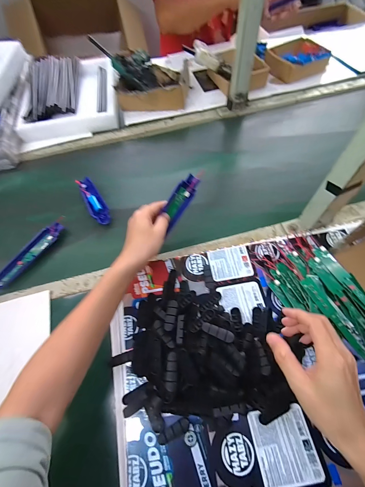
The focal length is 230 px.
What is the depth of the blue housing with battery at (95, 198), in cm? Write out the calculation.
Edge pixels: (83, 179), (106, 225)
Real size ≈ 12.5 cm
Size in pixels = √((106 - 83)² + (225 - 179)²) = 51 px
Depth = focal length · real size / size in pixels = 230 · 12.5 / 51 = 56.4 cm
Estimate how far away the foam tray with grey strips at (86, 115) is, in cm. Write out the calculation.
Edge pixels: (17, 121), (117, 103)
Real size ≈ 33.4 cm
Size in pixels = √((117 - 17)² + (121 - 103)²) = 102 px
Depth = focal length · real size / size in pixels = 230 · 33.4 / 102 = 75.3 cm
